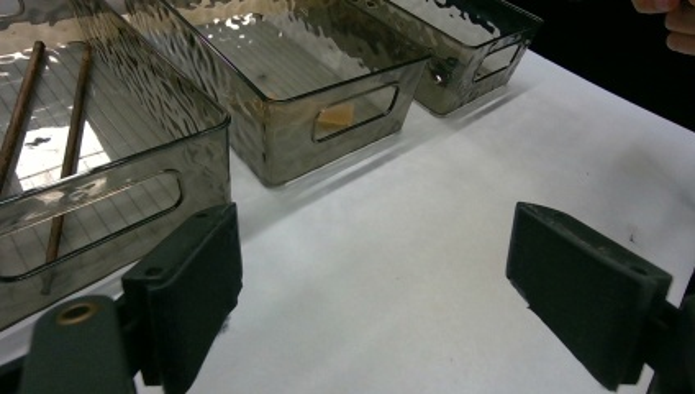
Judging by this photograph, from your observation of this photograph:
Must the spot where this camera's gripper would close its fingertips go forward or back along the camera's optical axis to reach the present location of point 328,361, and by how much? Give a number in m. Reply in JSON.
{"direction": "forward", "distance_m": 0.077}

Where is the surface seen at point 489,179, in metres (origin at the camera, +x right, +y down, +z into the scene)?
(0.125, -0.016, 0.314)

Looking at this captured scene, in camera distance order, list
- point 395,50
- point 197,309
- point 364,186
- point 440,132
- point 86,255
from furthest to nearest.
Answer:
point 440,132
point 395,50
point 364,186
point 86,255
point 197,309

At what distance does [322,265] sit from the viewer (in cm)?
22.8

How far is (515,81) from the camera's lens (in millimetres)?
452

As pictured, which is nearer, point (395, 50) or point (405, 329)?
point (405, 329)

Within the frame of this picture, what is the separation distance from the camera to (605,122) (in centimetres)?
42.5

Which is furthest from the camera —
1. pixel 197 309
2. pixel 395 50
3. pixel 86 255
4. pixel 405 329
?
pixel 395 50

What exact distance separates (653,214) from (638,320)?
13.51 inches

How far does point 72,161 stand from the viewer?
0.240 metres

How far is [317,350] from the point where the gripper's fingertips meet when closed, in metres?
0.113

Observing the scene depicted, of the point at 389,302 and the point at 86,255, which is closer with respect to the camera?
the point at 86,255

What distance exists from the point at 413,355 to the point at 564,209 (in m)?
0.200

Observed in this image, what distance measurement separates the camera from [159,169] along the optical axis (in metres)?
0.173

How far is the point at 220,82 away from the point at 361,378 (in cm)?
20.7

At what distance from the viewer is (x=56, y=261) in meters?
0.166

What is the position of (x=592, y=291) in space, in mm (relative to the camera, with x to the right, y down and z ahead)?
(52, 20, 75)

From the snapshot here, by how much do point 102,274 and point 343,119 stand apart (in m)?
0.200

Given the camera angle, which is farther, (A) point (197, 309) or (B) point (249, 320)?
(B) point (249, 320)

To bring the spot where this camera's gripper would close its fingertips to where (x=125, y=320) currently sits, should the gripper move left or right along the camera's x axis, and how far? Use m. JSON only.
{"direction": "left", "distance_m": 0.048}

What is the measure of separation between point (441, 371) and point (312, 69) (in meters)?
0.307

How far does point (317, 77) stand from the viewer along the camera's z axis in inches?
14.46

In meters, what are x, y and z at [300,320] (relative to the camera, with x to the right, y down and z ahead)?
(-0.027, 0.070, 0.202)

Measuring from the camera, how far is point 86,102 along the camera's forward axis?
281 millimetres

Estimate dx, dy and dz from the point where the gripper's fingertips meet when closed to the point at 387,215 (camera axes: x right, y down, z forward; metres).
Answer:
(0.020, 0.006, 0.152)

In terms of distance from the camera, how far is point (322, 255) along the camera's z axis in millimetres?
233

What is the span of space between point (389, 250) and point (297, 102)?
115 millimetres
